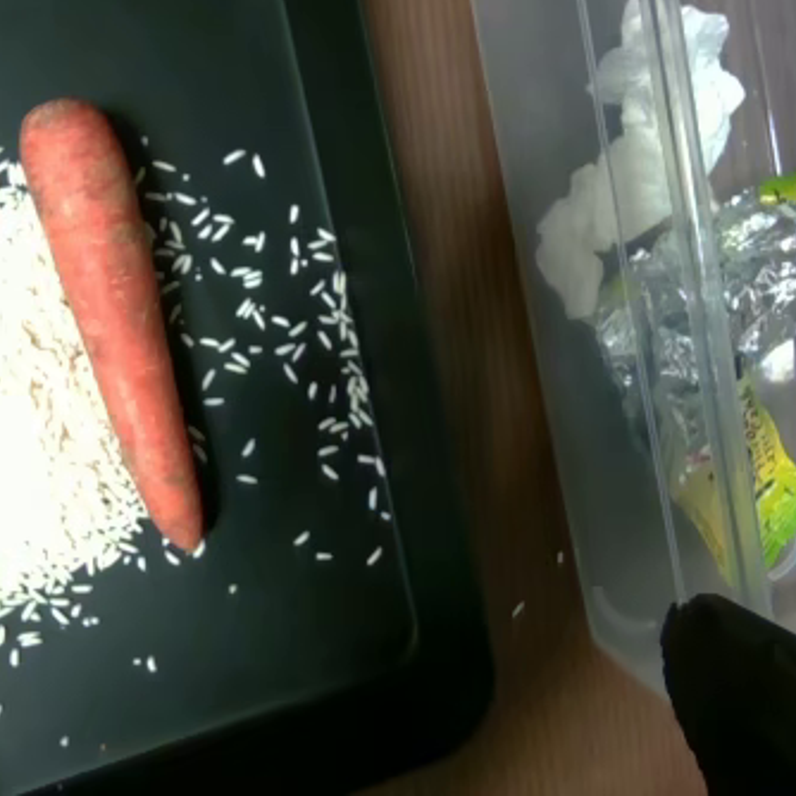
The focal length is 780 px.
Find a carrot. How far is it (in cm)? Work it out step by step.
Pixel: (72, 153)
Edges: (52, 101), (199, 542)
Size in the image = √((199 - 52)² + (542 - 101)²) = 465 px
True size ≈ 13.7 cm
Distance = focal length · true size / size in the image = 780 · 13.7 / 465 = 23.0 cm
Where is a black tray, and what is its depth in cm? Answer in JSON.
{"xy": [315, 687], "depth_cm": 26.7}
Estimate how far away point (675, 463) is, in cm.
21.5
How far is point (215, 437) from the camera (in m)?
0.252
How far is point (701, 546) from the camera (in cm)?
21.2
